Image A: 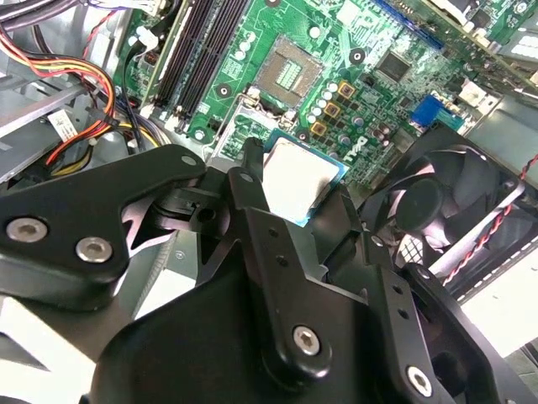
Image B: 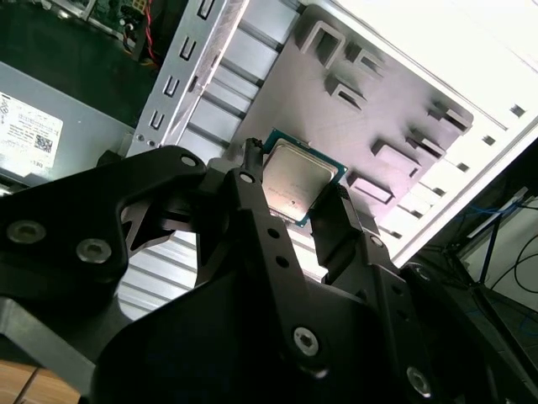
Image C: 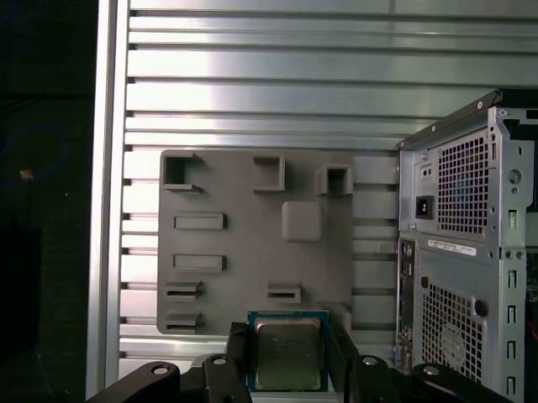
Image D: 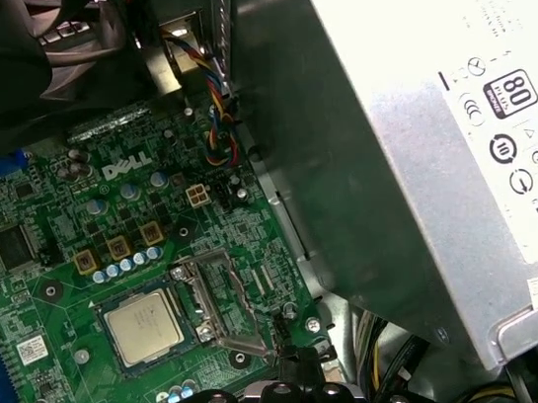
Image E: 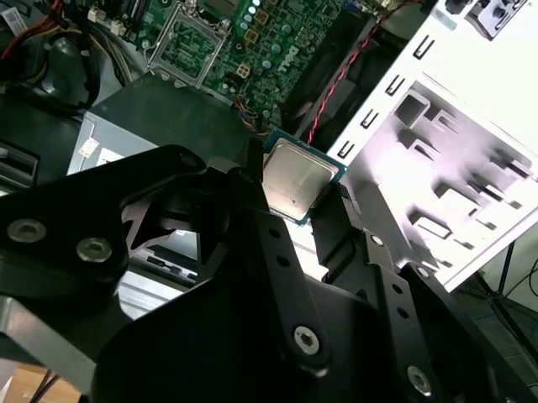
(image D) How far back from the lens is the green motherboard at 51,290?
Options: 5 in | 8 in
8 in
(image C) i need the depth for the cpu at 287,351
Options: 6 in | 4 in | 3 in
6 in
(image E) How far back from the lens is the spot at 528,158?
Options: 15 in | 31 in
15 in
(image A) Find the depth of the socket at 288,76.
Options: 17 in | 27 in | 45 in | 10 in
10 in
